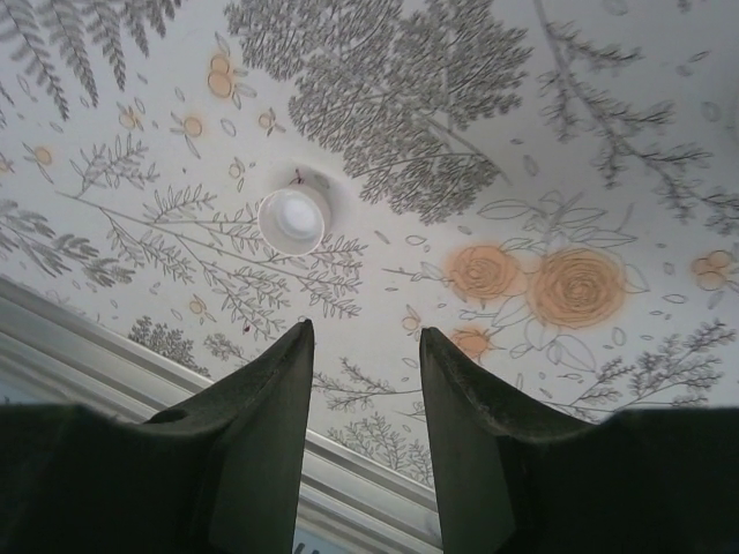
How far into the scene is the spot at pixel (468, 170), counting from the camera (mm)?
Somewhere near 188 mm.
How far into the scene is the spot at pixel (364, 336), counting from the camera (mm)?
Somewhere near 233 mm.
How far into the scene is the spot at pixel (663, 144), counting from the camera (mm)?
Somewhere near 169 mm.
How far into the scene is the spot at pixel (66, 256), counting from the camera (mm)?
Somewhere near 254 mm.
How far into the scene is the spot at pixel (246, 182), counting from the camera (mm)?
Somewhere near 211 mm.
How far into the scene is the spot at pixel (617, 36), counting from the camera (mm)?
Somewhere near 158 mm.
Tell me the distance between the camera and the spot at pixel (561, 293). Use mm.
201 mm, roughly.
Estimate the distance that separates the spot at pixel (246, 182) and the spot at pixel (66, 256). Use mm.
Approximately 126 mm.
